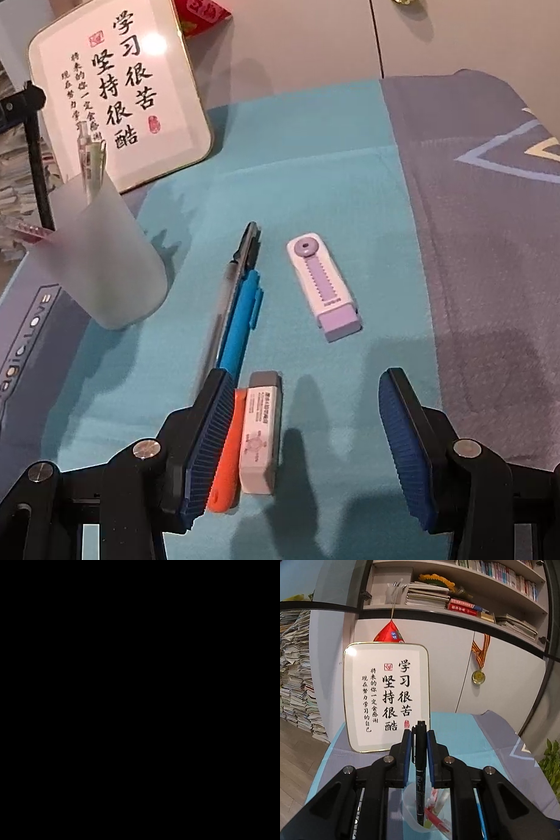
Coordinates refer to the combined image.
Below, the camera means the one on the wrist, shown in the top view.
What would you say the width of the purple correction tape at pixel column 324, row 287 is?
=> It's about 2.4 cm across.
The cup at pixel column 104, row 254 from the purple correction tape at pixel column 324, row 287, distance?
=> The distance is about 13.8 cm.
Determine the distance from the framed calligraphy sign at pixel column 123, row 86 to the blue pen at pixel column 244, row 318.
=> It's about 30.6 cm.
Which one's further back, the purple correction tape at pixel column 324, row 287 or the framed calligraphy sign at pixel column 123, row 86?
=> That would be the framed calligraphy sign.
